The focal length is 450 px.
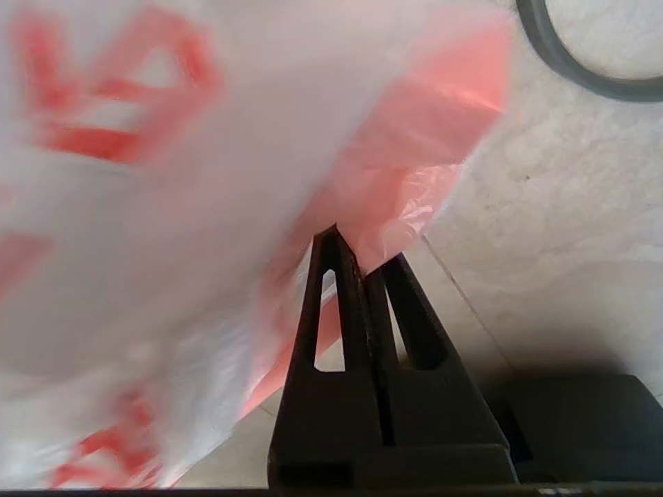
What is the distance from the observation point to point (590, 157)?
1.314 ft

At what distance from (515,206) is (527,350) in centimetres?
22.1

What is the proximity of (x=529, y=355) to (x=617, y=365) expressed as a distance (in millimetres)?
130

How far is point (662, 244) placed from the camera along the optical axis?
469 millimetres

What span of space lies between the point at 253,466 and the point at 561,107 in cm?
63.6

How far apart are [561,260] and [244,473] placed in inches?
21.96

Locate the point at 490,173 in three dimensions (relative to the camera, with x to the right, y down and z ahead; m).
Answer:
(0.142, -0.067, 0.403)

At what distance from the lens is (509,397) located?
0.516 m

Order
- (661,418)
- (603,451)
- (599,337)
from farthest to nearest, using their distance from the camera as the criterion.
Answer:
(599,337) > (661,418) > (603,451)

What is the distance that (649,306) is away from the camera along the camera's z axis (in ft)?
1.722

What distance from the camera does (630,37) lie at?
339 mm

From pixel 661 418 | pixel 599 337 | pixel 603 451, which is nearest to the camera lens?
pixel 603 451

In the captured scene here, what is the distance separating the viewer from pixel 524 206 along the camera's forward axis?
427mm

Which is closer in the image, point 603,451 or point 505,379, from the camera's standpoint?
point 603,451

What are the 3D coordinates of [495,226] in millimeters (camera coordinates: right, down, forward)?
(160, -21, 440)

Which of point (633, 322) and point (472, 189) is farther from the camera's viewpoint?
point (633, 322)

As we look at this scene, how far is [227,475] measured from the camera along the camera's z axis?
70.2cm

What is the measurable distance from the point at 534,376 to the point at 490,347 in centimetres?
9.4

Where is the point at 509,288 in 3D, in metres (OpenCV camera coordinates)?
(0.194, 0.044, 0.493)

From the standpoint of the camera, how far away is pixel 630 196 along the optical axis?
0.429 m

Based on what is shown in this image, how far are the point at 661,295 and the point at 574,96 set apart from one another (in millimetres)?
293

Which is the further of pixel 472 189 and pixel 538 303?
pixel 538 303

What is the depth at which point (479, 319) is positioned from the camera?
20.48 inches
